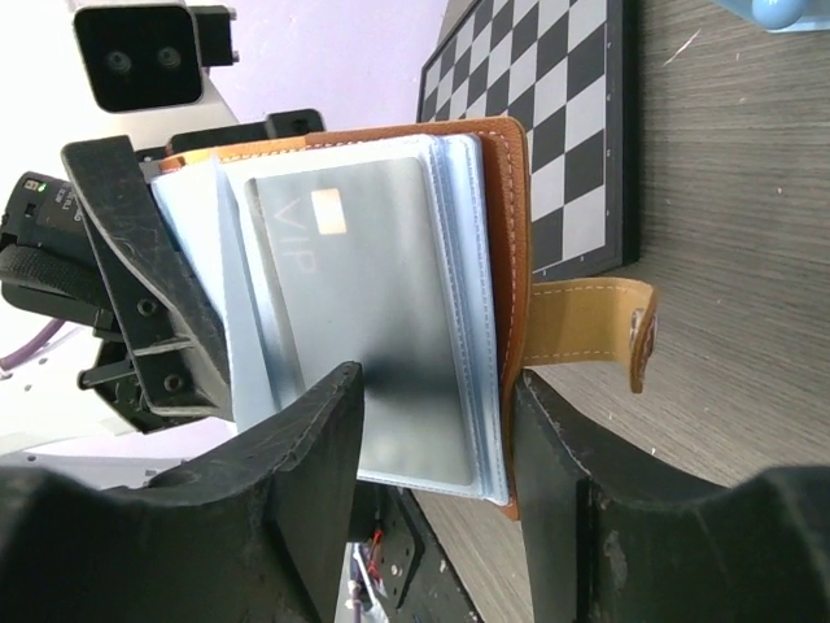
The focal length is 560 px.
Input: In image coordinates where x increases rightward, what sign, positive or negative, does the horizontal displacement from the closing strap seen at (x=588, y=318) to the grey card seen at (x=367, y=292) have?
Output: negative
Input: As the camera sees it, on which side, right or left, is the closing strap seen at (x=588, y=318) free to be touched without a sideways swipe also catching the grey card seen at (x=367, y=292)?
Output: right
